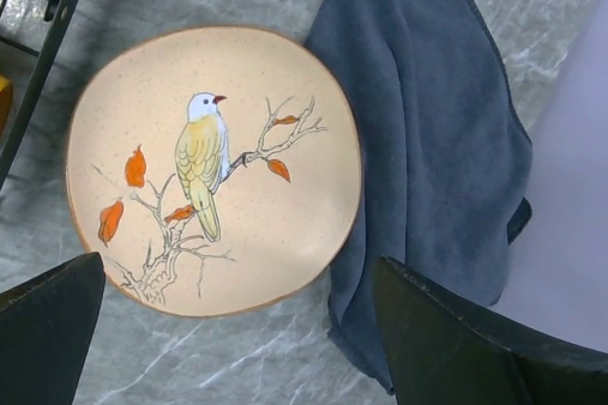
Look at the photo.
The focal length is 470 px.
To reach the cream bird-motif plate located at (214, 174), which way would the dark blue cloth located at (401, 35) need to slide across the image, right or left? Left
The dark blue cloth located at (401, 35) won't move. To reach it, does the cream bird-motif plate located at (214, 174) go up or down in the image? Up
